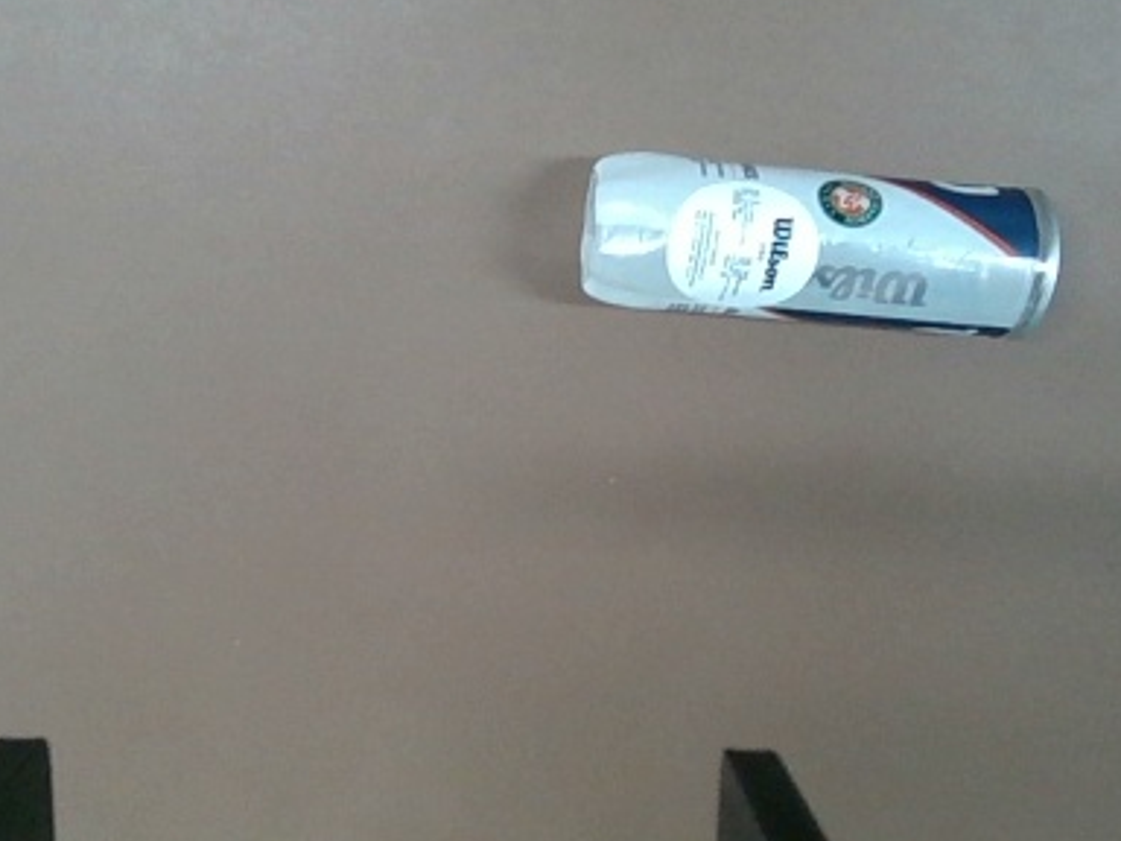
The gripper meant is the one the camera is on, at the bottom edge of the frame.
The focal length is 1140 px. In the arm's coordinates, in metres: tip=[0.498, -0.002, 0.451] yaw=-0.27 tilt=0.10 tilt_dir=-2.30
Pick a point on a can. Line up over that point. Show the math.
Can: at (687, 235)
Spot straight below the gripper: (478, 350)
Gap right in the image ~ 0.099 m
Gap up in the image ~ 0.065 m
Image right, in the arm's axes = (cos(yaw), sin(yaw)) = (cos(-0.27), sin(-0.27)) = (0.964, -0.267)
Image up, in the arm's axes = (-sin(yaw), cos(yaw)) = (0.267, 0.964)
Move = gap right * image right + gap up * image up = 0.099 * (0.964, -0.267) + 0.065 * (0.267, 0.964) = (0.113, 0.036) m
Target = tip + move = (0.498, -0.002) + (0.113, 0.036) = (0.611, 0.034) m
Length of the move = sqrt(0.113**2 + 0.036**2) = 0.119 m
Already lined up (within 0.02 m)? 0.119 >= 0.02, so no
